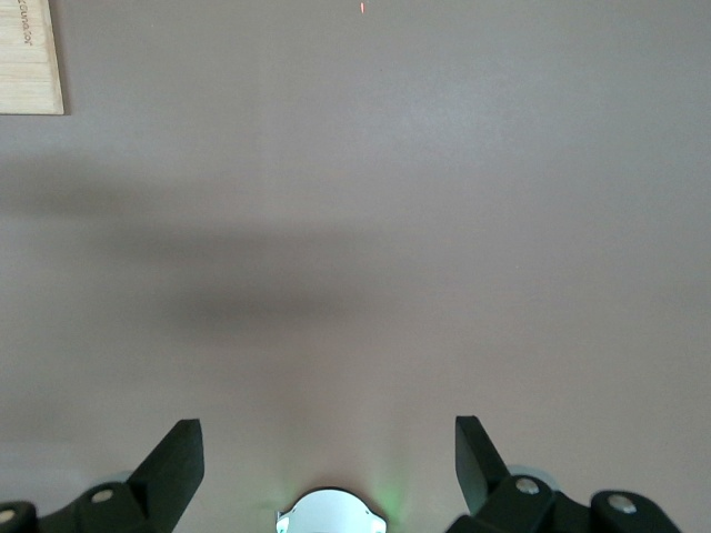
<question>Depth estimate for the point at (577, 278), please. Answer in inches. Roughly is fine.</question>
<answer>25</answer>
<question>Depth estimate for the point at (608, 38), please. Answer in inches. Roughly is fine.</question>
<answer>22</answer>
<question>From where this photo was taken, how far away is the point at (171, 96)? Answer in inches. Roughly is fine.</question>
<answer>23</answer>
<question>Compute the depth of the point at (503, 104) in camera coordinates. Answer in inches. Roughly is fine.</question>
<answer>23</answer>
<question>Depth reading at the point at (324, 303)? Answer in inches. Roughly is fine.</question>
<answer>26</answer>
